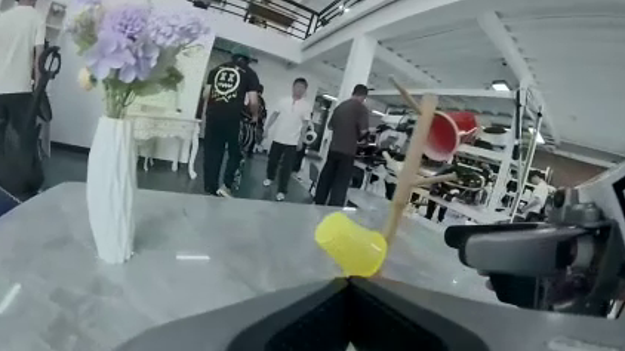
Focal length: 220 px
Input: check: width of the yellow cup < 20 millimeters?
a) No b) Yes
Output: a) No
Input: I'd like the real length of the yellow cup, please.
a) 95 millimeters b) 53 millimeters
Output: a) 95 millimeters
